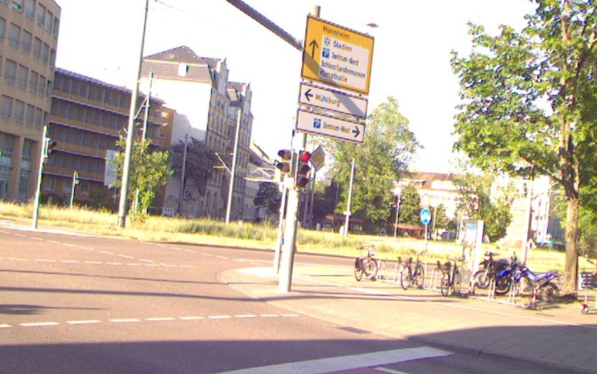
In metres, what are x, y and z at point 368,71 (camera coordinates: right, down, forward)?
(1.63, -2.59, 17.92)

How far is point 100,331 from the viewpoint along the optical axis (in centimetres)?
882

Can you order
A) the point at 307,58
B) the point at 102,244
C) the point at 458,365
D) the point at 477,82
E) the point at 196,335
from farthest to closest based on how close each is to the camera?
the point at 477,82 → the point at 102,244 → the point at 307,58 → the point at 458,365 → the point at 196,335

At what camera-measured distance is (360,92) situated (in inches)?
702

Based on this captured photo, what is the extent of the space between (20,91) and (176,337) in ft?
251

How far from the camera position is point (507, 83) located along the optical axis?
2524 cm

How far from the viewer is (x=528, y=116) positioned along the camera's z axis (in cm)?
2577

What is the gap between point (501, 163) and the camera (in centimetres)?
2500

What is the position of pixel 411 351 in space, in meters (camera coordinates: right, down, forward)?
(1.67, 2.33, 11.12)

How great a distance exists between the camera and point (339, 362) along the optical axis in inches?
357

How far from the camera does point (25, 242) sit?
21.0 meters

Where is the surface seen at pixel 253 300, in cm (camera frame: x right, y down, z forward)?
(-92, 220, 1521)

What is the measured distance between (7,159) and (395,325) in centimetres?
7339

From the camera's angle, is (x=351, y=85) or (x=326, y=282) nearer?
(x=351, y=85)

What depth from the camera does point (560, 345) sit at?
521 inches

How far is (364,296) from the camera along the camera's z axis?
18.9m

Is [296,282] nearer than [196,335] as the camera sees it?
No

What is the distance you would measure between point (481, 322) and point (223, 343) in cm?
787

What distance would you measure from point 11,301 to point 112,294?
2.47 m

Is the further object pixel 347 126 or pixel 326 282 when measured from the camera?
pixel 326 282

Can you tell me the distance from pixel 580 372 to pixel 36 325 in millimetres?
7536

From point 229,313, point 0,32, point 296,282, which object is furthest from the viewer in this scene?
point 0,32

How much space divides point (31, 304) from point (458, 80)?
20.5 meters
